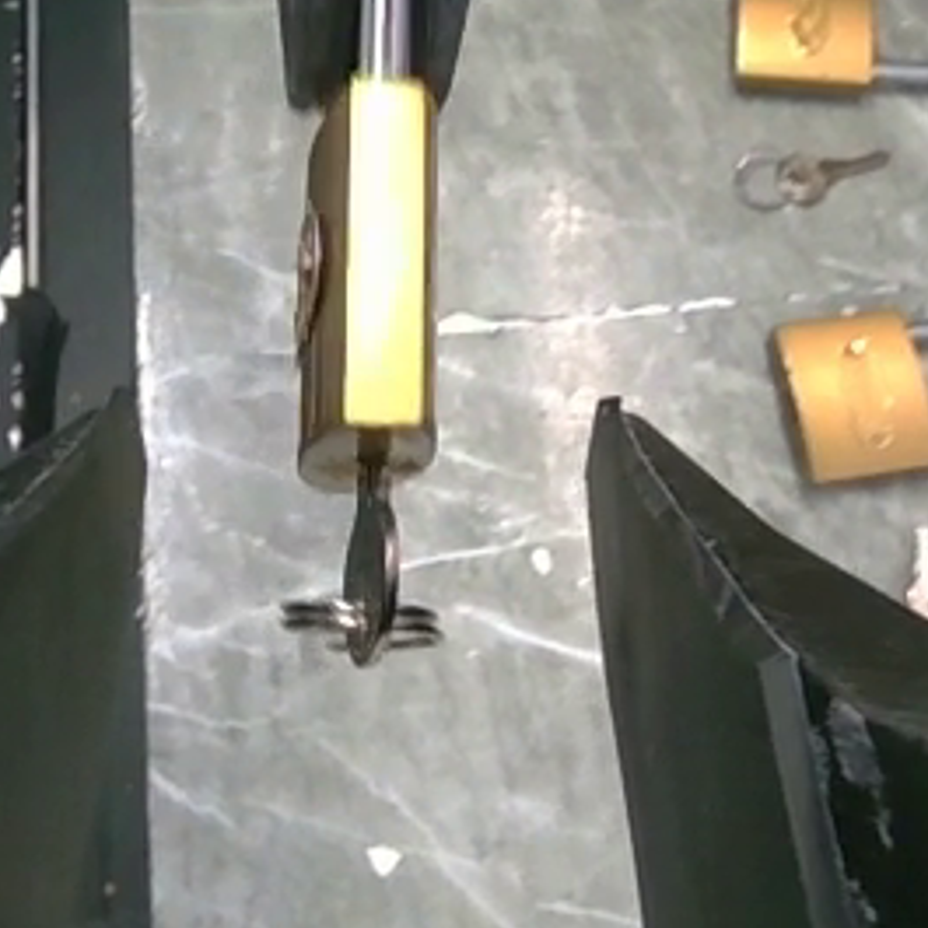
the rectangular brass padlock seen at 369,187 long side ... 3.5 cm.
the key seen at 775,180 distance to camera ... 51.2 cm.
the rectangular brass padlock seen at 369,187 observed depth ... 12.2 cm.
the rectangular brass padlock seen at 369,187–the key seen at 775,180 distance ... 41.6 cm.
